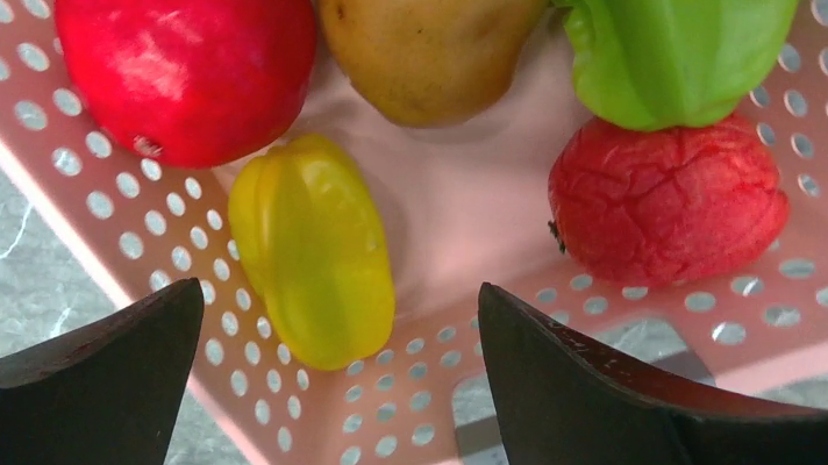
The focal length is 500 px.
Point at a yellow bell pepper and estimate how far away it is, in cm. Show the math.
Pixel: (307, 229)
Edge pixels: (250, 284), (381, 224)
Span in the image = sqrt((381 - 250)**2 + (284 - 224)**2) = 144 px
Real span ~ 5.1 cm
Depth = focal length * real span / span in the image = 500 * 5.1 / 144 = 17.7 cm
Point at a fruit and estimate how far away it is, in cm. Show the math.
Pixel: (187, 23)
Edge pixels: (65, 59), (313, 59)
Span in the image = 313 - 65 = 248 px
Real span ~ 6.6 cm
Depth = focal length * real span / span in the image = 500 * 6.6 / 248 = 13.3 cm
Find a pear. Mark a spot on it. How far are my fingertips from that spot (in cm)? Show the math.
Where the fingertips would meet: pixel (338, 292), depth ~ 14.9 cm
Pear: pixel (430, 14), depth ~ 12.9 cm
Ahead = object depth - fingertip depth = 12.9 - 14.9 = -2.0 cm
Right of the fingertips ~ 2.5 cm
Down from the fingertips ~ -7.4 cm
Distance = sqrt(ahead**2 + right**2 + down**2) = sqrt((-2.0)**2 + 2.5**2 + (-7.4)**2) = 8.1 cm
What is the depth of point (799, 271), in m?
0.153
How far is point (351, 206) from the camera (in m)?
0.173
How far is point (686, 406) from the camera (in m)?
0.062
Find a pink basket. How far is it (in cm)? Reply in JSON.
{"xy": [348, 436], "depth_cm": 19.3}
